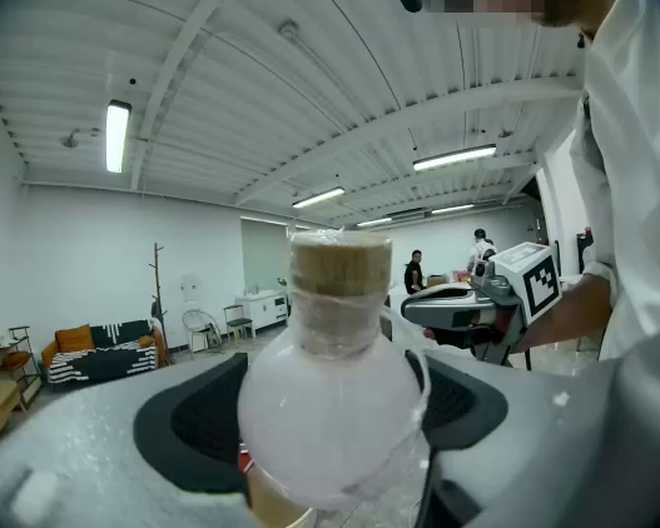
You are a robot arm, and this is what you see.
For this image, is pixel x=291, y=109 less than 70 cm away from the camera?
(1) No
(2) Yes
1
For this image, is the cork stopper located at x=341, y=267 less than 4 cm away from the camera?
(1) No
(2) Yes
1
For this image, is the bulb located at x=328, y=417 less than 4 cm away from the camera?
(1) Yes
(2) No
2
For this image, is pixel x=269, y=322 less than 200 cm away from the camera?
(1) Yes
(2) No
2
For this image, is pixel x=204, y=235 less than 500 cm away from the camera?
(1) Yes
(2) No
1
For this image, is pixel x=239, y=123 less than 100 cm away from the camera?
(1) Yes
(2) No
2
